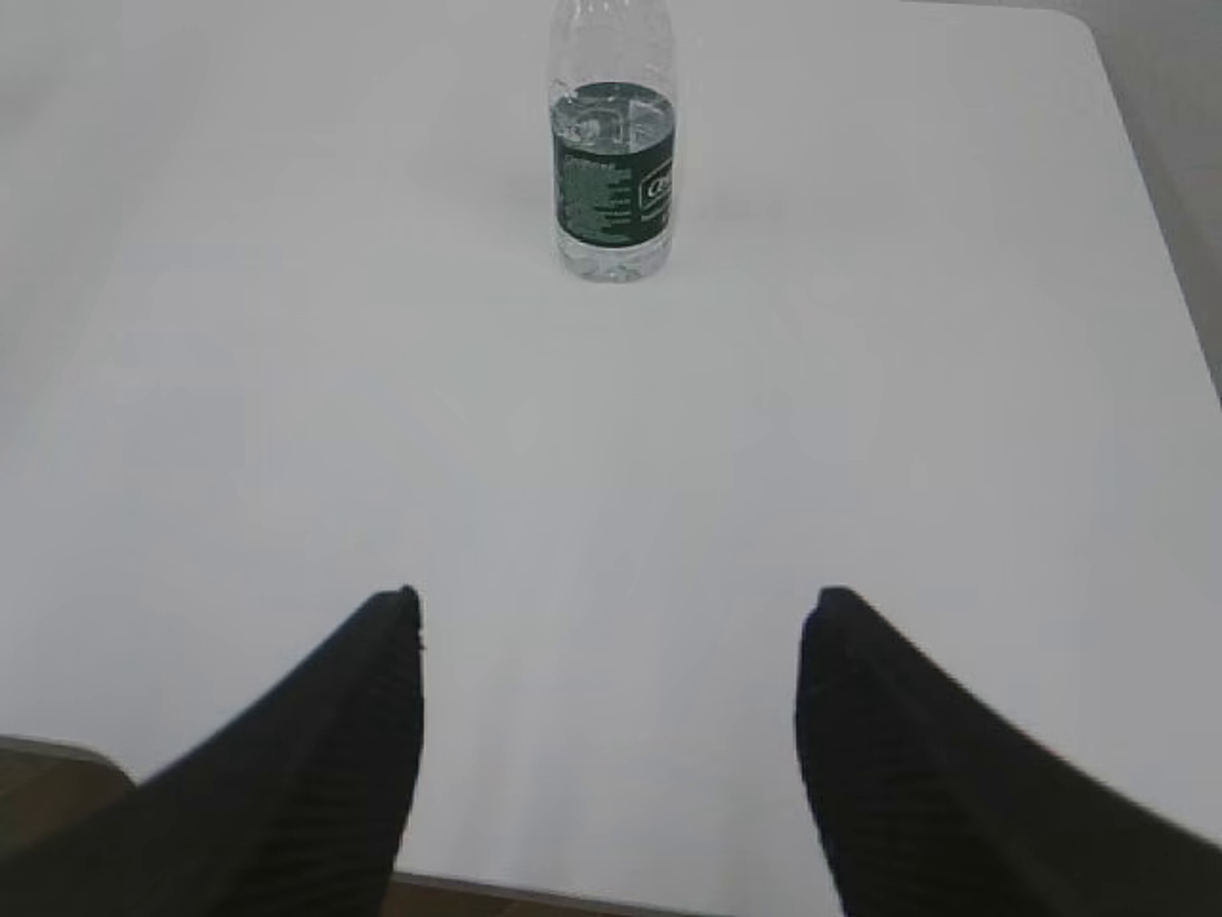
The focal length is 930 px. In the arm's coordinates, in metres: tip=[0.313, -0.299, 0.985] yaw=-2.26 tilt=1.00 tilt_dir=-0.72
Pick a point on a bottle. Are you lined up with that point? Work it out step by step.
Bottle: at (611, 153)
Going straight down, the gripper lands at: (565, 872)
Gap right in the image ~ 0.016 m
Gap up in the image ~ 0.287 m
Image right, in the arm's axes = (cos(yaw), sin(yaw)) = (cos(-2.26), sin(-2.26)) = (-0.636, -0.772)
Image up, in the arm's axes = (-sin(yaw), cos(yaw)) = (0.772, -0.636)
Move = gap right * image right + gap up * image up = 0.016 * (-0.636, -0.772) + 0.287 * (0.772, -0.636) = (0.211, -0.195) m
New position = tip + move = (0.313, -0.299) + (0.211, -0.195) = (0.524, -0.494) m
Distance to move = sqrt(0.211**2 + (-0.195)**2) = 0.287 m
Lined up (within 0.02 m)? 0.287 >= 0.02, so no
